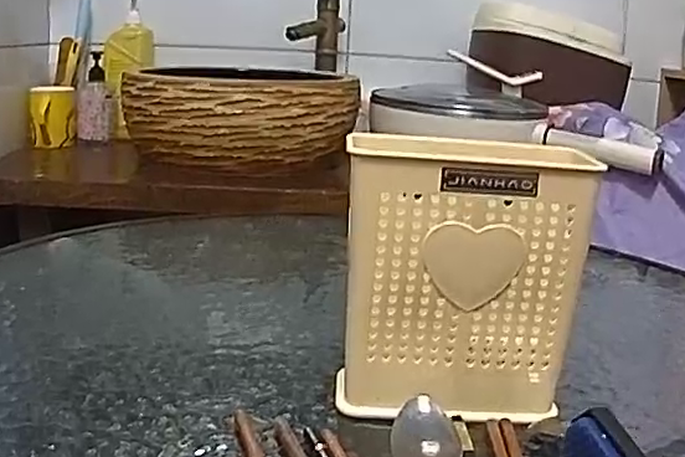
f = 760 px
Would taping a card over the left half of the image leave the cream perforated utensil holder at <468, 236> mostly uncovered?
Yes.
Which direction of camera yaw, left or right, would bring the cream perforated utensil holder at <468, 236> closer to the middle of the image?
Right.
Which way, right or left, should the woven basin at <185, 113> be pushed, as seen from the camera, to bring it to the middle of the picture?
Right.
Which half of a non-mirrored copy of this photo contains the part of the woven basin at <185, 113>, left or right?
Left.
